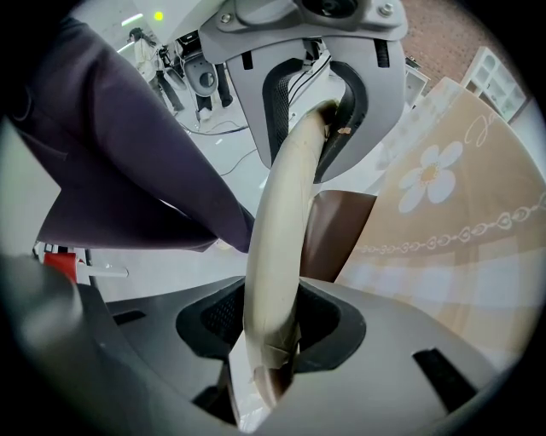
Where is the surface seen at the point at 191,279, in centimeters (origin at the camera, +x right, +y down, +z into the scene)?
(-53.8, 41.9, 70.1)

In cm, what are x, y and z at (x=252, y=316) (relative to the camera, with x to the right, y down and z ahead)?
(-1.3, 6.4, 6.9)

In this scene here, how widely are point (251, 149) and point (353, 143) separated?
1.05m

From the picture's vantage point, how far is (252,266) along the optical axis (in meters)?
0.08

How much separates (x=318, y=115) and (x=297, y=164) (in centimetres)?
6.2

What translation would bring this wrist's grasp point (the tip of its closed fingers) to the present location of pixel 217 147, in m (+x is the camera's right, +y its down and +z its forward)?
(-0.502, -0.674, 0.924)

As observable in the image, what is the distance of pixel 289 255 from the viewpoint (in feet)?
0.26

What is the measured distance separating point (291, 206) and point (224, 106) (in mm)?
1912

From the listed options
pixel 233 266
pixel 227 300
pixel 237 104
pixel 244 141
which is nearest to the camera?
pixel 227 300

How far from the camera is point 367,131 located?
64 mm

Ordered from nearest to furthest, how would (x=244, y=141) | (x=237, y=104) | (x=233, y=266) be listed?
(x=233, y=266) < (x=244, y=141) < (x=237, y=104)

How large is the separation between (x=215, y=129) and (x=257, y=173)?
807 mm

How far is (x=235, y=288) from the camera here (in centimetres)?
8.0

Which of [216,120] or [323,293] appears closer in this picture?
[323,293]

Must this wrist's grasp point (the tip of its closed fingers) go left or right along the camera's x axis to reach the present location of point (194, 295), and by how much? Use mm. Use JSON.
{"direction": "left", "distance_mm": 38}

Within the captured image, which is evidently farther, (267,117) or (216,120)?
(216,120)

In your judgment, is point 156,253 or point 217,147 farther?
point 217,147

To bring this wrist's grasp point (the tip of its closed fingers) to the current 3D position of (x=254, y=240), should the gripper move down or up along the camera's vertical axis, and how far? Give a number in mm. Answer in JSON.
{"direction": "up", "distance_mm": 37}

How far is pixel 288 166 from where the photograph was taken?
87 millimetres

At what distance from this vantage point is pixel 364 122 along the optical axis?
0.197ft

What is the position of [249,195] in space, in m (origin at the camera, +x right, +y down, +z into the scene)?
(-0.167, -0.140, 0.862)

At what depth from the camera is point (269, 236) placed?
77mm

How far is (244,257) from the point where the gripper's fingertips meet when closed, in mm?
670

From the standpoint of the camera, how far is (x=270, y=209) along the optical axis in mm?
79

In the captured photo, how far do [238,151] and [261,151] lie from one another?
1035 mm

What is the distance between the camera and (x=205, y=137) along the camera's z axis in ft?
3.66

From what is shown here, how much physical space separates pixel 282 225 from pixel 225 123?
153.5 cm
